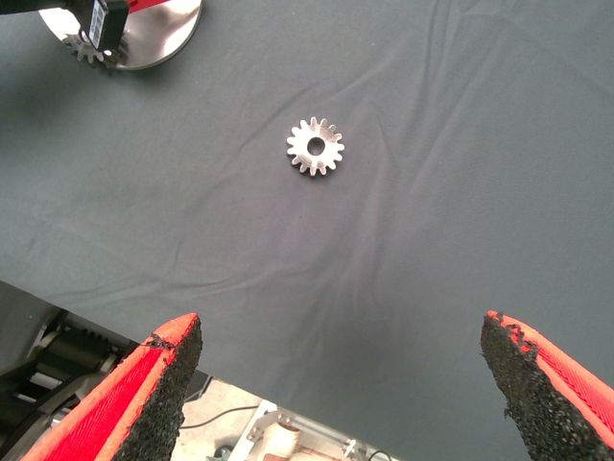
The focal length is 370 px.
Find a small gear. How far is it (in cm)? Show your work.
Position in the image: (317, 149)
Edges: (310, 123), (321, 173)
Apparent size = sqrt((321 - 310)**2 + (173 - 123)**2) = 51 px
Actual size ~ 4.5 cm
Depth = focal length * actual size / apparent size = 370 * 4.5 / 51 = 32.6 cm
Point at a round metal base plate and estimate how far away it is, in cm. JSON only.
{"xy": [156, 31], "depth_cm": 31.6}
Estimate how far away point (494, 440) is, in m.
0.409
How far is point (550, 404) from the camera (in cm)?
7.3
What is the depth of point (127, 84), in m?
0.323
